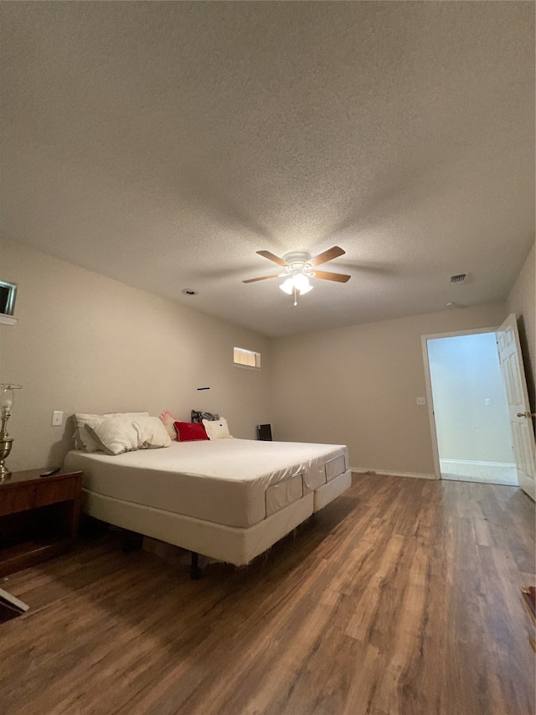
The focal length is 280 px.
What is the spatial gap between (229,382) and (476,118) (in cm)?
395

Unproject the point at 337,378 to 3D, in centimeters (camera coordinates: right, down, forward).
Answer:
(121, 37, 495)

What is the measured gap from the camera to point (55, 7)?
101 centimetres

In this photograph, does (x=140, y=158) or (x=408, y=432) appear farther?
(x=408, y=432)

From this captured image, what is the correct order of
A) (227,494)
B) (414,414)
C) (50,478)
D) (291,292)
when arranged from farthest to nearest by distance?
(414,414) > (291,292) > (50,478) > (227,494)

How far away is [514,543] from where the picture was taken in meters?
2.11

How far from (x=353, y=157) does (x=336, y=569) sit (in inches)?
98.9

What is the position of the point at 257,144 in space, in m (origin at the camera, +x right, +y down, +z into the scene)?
(-0.06, -1.15, 1.53)

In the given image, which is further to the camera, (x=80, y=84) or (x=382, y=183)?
(x=382, y=183)

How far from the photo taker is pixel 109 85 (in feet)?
4.10

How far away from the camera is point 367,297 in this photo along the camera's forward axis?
370 centimetres

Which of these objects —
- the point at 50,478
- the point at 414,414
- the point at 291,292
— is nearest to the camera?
the point at 50,478

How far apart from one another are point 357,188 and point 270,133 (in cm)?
67

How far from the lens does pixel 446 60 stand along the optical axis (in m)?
1.17

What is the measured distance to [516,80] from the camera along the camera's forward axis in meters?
1.23

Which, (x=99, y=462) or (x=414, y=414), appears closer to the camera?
(x=99, y=462)

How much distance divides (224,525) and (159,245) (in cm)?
224

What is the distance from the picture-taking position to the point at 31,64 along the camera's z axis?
3.87 ft

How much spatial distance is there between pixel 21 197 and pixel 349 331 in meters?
4.38

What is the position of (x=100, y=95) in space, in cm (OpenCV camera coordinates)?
(-77, -120, 129)

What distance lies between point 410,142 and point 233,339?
3616 mm

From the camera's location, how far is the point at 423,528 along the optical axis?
2.39m

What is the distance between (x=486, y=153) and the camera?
159 cm
